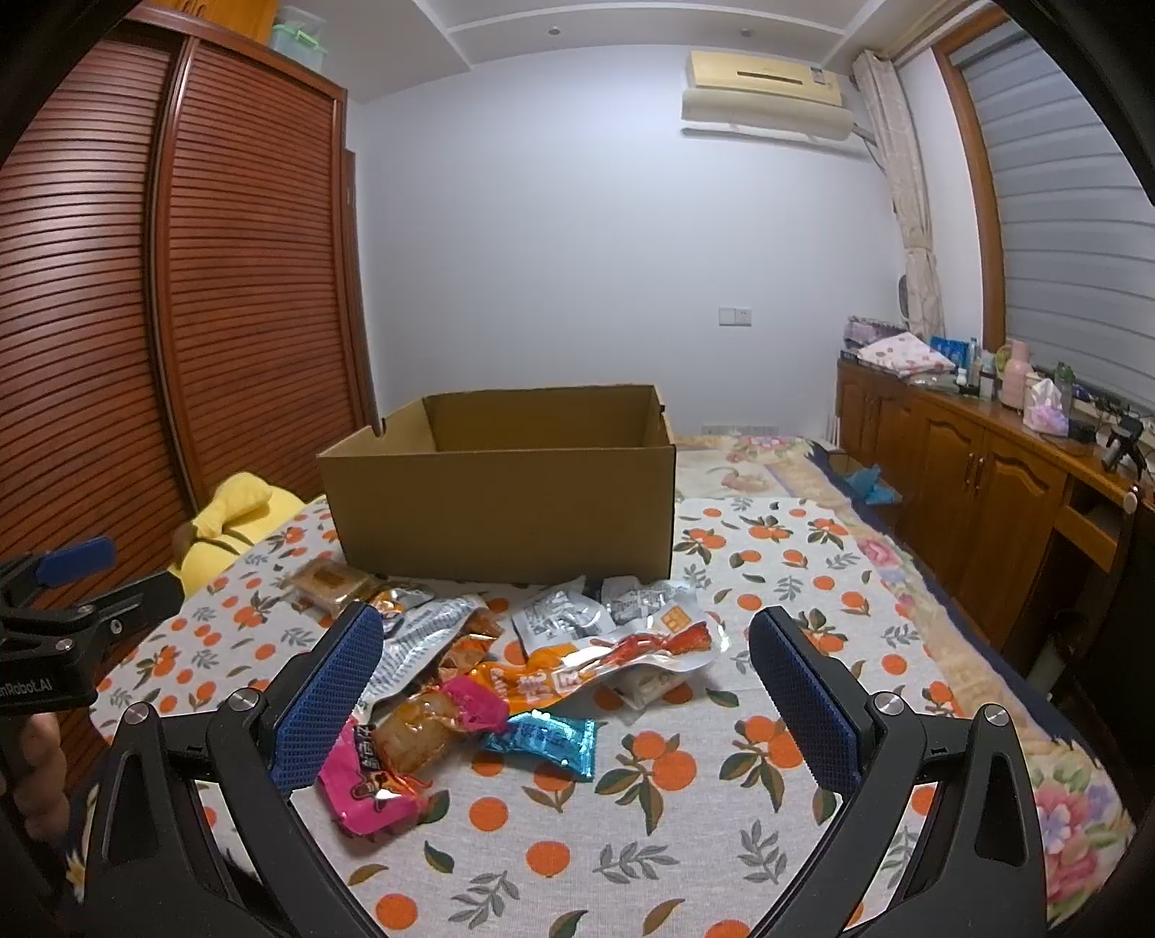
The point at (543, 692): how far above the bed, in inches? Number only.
0.6

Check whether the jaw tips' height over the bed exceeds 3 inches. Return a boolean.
True.

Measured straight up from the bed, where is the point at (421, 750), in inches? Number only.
1.1

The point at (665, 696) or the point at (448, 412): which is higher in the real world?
point at (448, 412)

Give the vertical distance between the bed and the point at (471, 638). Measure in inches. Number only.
0.8

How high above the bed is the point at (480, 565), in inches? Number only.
0.7

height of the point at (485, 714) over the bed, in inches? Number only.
1.1

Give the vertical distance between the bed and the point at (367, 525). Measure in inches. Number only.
2.2

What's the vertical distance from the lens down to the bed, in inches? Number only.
8.9

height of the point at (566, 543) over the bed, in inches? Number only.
1.7

